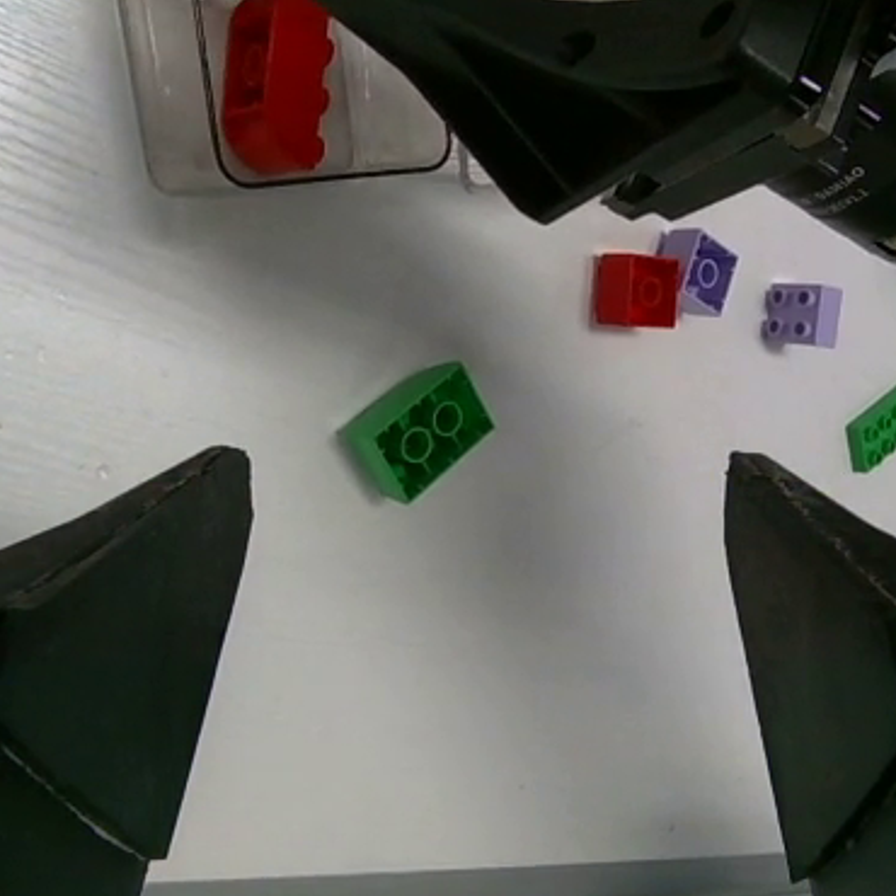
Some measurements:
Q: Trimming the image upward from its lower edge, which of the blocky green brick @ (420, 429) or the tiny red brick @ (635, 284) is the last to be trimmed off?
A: The tiny red brick.
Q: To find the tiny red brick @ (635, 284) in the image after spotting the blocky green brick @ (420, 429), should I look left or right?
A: Right.
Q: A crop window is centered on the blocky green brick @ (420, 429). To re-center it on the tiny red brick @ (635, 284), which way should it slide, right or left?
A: Right.
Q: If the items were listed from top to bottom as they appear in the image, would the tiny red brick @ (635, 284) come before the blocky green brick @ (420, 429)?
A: Yes.
